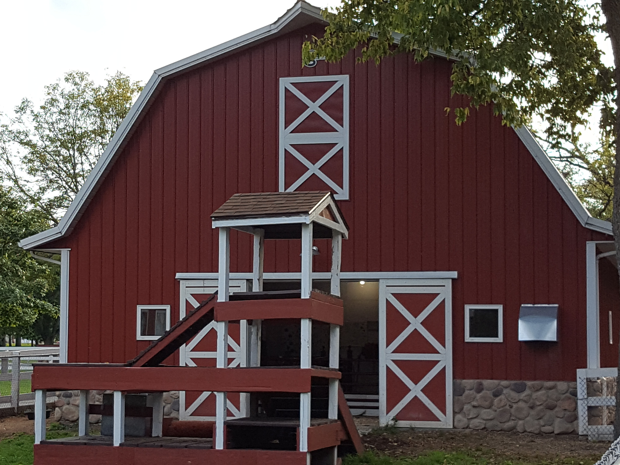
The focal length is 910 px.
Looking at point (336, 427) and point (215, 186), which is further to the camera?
point (215, 186)

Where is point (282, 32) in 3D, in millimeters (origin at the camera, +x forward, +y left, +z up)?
(14846, 454, 3267)

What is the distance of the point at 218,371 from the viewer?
34.5 ft

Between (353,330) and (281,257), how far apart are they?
653 centimetres

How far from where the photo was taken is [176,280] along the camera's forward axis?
14977 millimetres

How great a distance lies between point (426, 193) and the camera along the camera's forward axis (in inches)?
565

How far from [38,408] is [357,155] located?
250 inches

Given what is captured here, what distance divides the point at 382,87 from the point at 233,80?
2491mm

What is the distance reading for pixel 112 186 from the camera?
15370mm

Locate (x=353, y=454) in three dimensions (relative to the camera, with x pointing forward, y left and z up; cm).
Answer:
(1175, -56, -286)

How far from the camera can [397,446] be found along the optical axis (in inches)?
485

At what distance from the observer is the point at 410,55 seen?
14.5 m

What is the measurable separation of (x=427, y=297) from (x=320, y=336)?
7013mm

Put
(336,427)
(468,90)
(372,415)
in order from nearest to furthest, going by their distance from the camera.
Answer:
(336,427) < (468,90) < (372,415)

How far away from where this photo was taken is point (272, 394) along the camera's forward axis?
1231 cm

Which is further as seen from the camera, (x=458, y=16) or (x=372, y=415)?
(x=372, y=415)

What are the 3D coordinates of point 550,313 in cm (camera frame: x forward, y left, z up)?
(1362, -359, -120)

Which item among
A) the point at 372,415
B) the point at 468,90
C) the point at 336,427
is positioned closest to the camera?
the point at 336,427

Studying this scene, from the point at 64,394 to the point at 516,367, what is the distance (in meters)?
7.43

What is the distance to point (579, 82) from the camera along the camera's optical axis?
14355mm

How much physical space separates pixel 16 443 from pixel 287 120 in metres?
6.48

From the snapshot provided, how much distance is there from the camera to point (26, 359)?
2596cm
